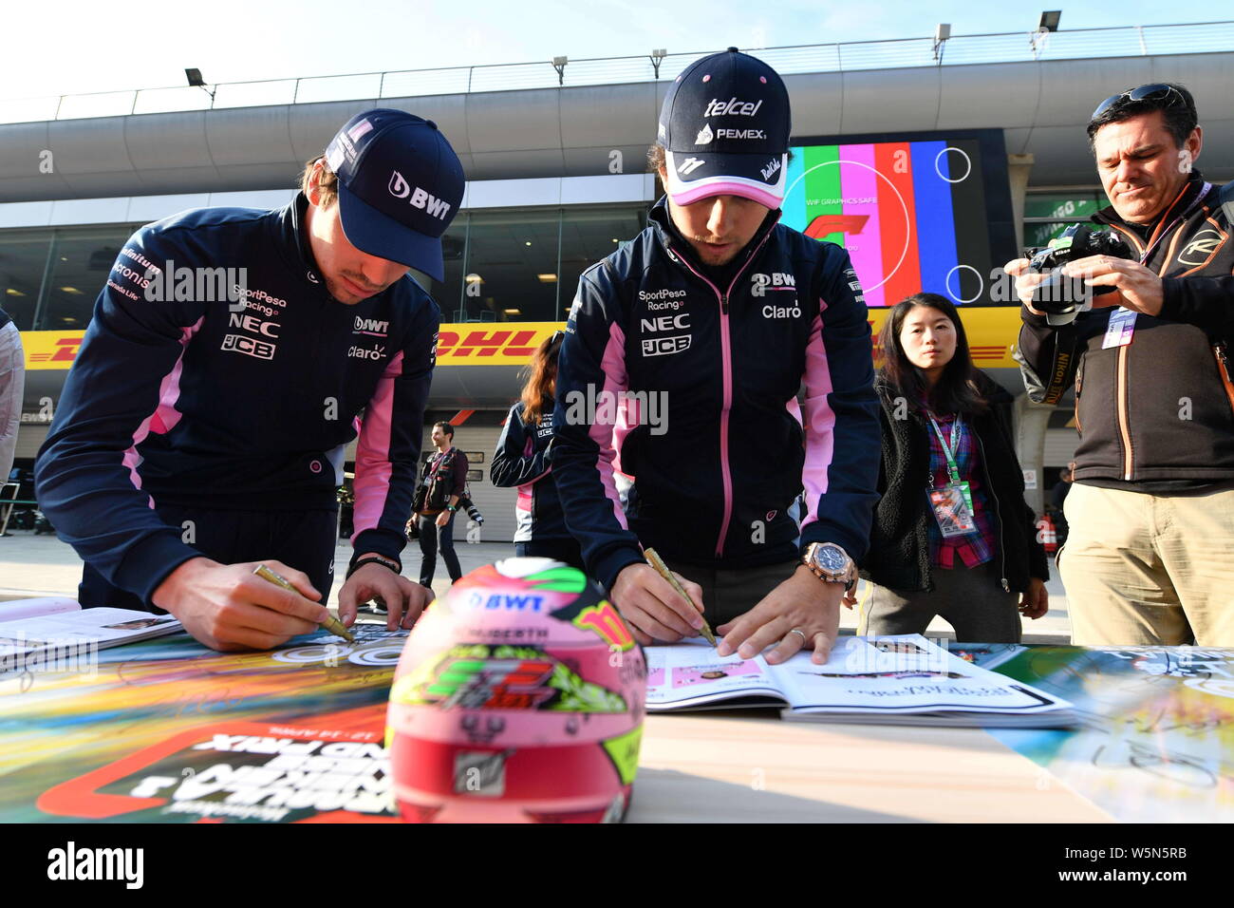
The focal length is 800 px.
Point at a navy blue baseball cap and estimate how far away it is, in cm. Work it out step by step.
Location: (396, 187)
Opposite edges: (370, 110), (435, 279)
Apparent size = √((435 − 370)² + (279 − 110)²) = 181 px
True size ≈ 19.9 cm
Distance from the camera = focal length × true size / apparent size = 800 × 19.9 / 181 = 88.0 cm
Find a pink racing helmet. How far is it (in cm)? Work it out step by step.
Location: (517, 702)
Opposite edges: (445, 821), (588, 580)
Apparent size = √((588 − 445)² + (821 − 580)²) = 280 px
True size ≈ 14.5 cm
Distance from the camera = focal length × true size / apparent size = 800 × 14.5 / 280 = 41.4 cm
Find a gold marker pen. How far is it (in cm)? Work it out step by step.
Location: (288, 586)
Opposite edges: (257, 566), (354, 641)
Apparent size = √((354 − 257)² + (641 − 566)²) = 123 px
True size ≈ 12.2 cm
Distance from the camera = focal length × true size / apparent size = 800 × 12.2 / 123 = 79.3 cm
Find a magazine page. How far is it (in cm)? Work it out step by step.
Location: (904, 681)
Opposite edges: (770, 671), (1069, 703)
Apparent size = √((1069 − 770)² + (703 − 671)²) = 301 px
True size ≈ 25.6 cm
Distance from the camera = focal length × true size / apparent size = 800 × 25.6 / 301 = 68.0 cm
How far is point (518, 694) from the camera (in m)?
0.408
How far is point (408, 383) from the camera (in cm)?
115.3
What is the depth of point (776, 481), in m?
1.052
